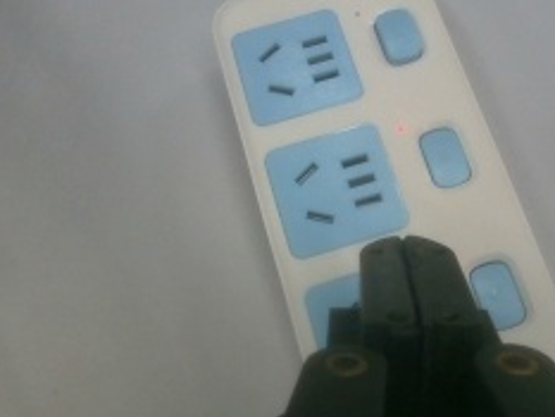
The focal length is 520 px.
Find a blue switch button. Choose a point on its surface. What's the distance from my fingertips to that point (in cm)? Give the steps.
Where the fingertips would meet: pixel (397, 275), depth: about 11.2 cm
Blue switch button: pixel (396, 29), depth: about 16.1 cm
Ahead = object depth - fingertip depth = 16.1 - 11.2 = 4.9 cm
Right of the fingertips: about 0.4 cm
Down from the fingertips: about -7.4 cm
Distance = sqrt(ahead^2 + right^2 + down^2) = sqrt(4.9^2 + 0.4^2 + (-7.4)^2) = 8.9 cm
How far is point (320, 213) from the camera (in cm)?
14.6
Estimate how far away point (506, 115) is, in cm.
18.6
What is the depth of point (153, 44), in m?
0.194
